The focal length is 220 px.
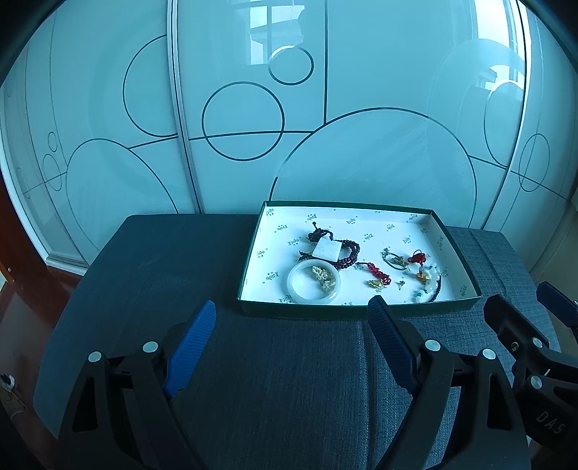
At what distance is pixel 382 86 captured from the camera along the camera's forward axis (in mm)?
275

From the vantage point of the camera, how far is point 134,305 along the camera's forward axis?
25.6 cm

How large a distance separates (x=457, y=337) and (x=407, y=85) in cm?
39.5

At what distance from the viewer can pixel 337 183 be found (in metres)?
0.403

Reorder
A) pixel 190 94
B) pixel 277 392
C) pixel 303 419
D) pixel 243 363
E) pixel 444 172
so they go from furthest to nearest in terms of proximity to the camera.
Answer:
pixel 444 172 → pixel 190 94 → pixel 243 363 → pixel 277 392 → pixel 303 419

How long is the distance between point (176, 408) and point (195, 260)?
0.224 metres

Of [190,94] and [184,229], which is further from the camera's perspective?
[184,229]

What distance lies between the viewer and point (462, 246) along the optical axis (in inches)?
13.55

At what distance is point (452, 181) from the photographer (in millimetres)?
367

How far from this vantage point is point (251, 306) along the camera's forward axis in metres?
0.238

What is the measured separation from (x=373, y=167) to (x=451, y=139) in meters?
0.180

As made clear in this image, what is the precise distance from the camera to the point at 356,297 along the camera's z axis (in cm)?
27.4

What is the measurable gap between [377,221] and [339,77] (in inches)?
10.55

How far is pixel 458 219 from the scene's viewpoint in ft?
1.398

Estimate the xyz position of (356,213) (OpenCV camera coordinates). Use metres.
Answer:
(0.120, -0.052, 0.391)

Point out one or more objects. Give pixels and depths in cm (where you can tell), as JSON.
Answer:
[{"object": "dark red bead bracelet", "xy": [349, 253]}, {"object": "white square pendant", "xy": [328, 251], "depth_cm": 30.7}, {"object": "white jade bangle", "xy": [313, 286]}]

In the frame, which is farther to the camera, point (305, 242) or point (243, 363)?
point (305, 242)

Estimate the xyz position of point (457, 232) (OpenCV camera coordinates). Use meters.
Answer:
(0.361, -0.021, 0.377)
